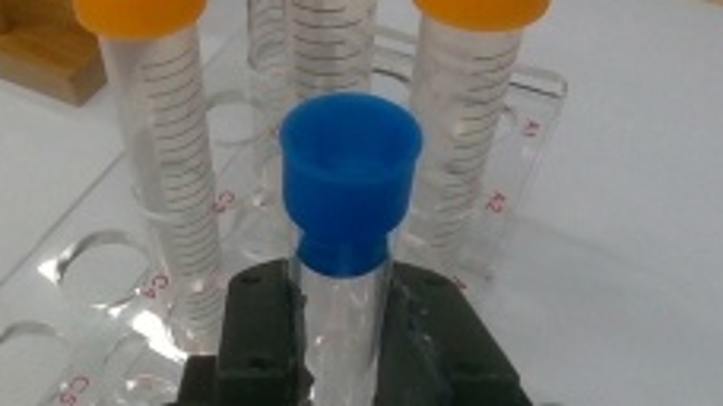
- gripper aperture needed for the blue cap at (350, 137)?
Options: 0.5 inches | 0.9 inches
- 0.5 inches
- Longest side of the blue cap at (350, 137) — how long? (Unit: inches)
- 0.7 inches.
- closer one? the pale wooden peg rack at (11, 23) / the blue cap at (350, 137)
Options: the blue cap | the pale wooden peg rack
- the blue cap
